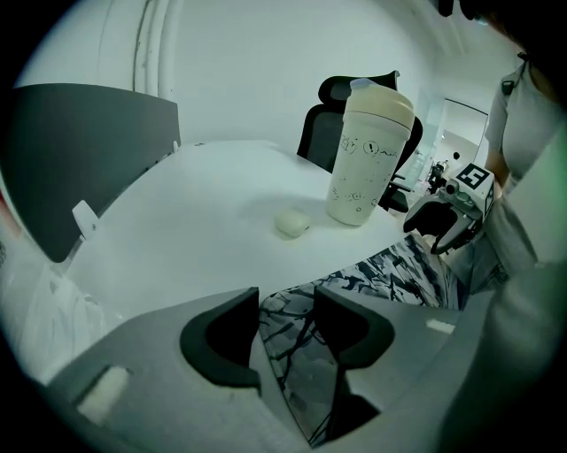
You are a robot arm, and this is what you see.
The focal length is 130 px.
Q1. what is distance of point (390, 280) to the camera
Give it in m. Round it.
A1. The camera is 0.13 m from point (390, 280).

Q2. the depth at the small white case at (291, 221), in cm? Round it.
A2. 16 cm from the camera.

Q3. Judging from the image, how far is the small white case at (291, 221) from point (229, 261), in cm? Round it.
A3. My estimate is 8 cm.

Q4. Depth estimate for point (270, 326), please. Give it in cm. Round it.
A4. I'd say 9 cm.

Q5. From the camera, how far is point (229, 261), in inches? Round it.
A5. That's 5 in.

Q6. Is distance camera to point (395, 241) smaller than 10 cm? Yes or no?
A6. No

